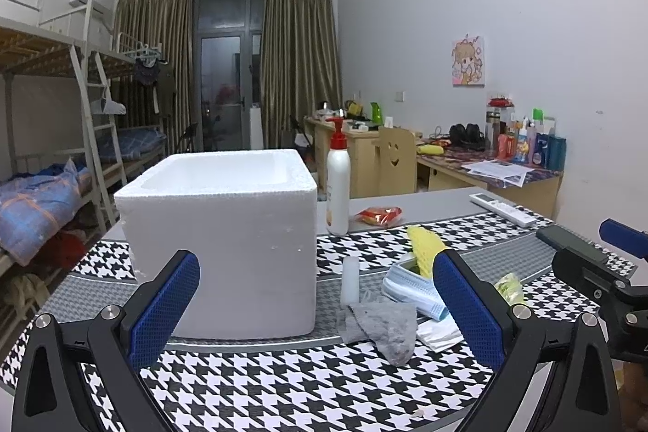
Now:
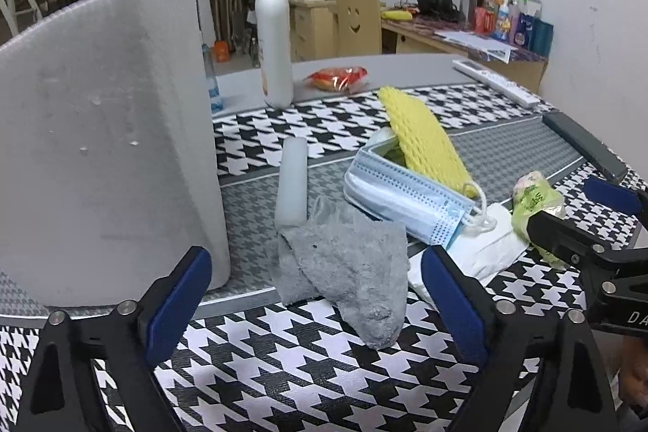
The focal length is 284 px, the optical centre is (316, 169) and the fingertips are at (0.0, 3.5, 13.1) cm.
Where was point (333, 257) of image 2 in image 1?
[376, 317]
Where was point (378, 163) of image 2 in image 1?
[404, 272]
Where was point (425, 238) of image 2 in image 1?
[427, 313]
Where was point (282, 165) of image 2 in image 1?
[343, 273]
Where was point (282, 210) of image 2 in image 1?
[344, 297]
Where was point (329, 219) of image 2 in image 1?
[372, 302]
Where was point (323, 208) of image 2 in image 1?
[369, 297]
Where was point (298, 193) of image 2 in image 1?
[354, 288]
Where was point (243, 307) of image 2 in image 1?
[320, 345]
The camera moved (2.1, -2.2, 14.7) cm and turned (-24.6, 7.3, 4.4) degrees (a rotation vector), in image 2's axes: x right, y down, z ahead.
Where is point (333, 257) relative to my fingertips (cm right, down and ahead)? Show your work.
In image 1: (376, 317)
Lens distortion: too large to triangulate
Estimated depth ≈ 14.5 cm
Right of the camera ≈ 0.9 cm
Down from the camera ≈ 4.7 cm
From the fingertips = (right, down, depth) − fingertips = (0.9, 4.7, 14.5) − (0.0, 3.5, 13.1) = (0.9, 1.2, 1.4) cm
Between the fingers? maybe
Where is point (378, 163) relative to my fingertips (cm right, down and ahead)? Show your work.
In image 1: (404, 272)
Lens distortion: too large to triangulate
Estimated depth ≈ 18.5 cm
Right of the camera = (x − centre x) × depth / focal length = (378 − 316) × 18.5 / 284 = 4.0 cm
Down from the camera = (y − centre y) × depth / focal length = (163 − 169) × 18.5 / 284 = -0.4 cm
From the fingertips = (right, down, depth) − fingertips = (4.0, -0.4, 18.5) − (0.0, 3.5, 13.1) = (4.0, -3.9, 5.4) cm
Between the fingers? no
